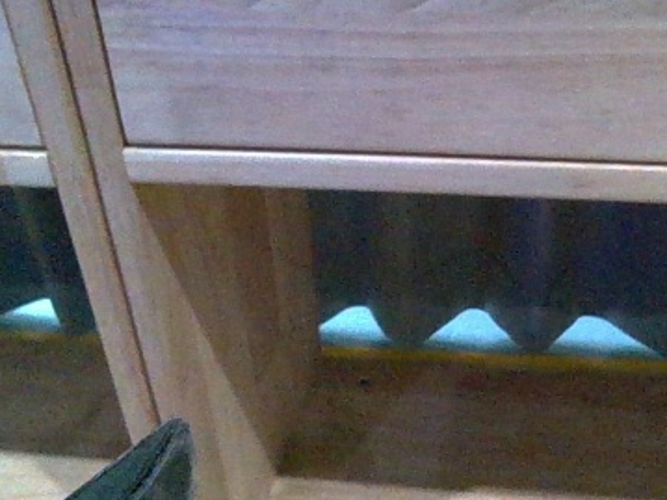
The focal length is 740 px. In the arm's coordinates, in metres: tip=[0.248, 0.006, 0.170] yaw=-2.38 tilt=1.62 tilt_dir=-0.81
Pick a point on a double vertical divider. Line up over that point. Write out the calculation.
Double vertical divider: at (78, 199)
Going straight down, the gripper lands: below the picture
Gap right in the picture ≈ -0.189 m
Gap up in the picture ≈ 0.267 m
Picture right, in the arm's axes = (cos(yaw), sin(yaw)) = (cos(-2.38), sin(-2.38)) = (-0.724, -0.690)
Picture up, in the arm's axes = (-sin(yaw), cos(yaw)) = (0.690, -0.724)
Move = gap right × picture right + gap up × picture up = -0.189 × (-0.724, -0.690) + 0.267 × (0.690, -0.724) = (0.321, -0.063) m
New position = tip + move = (0.248, 0.006) + (0.321, -0.063) = (0.569, -0.057) m
Distance to move = √(0.321² + (-0.063)²) = 0.327 m
Lined up before the move (within 0.02 m)? 0.327 ≥ 0.02, so no
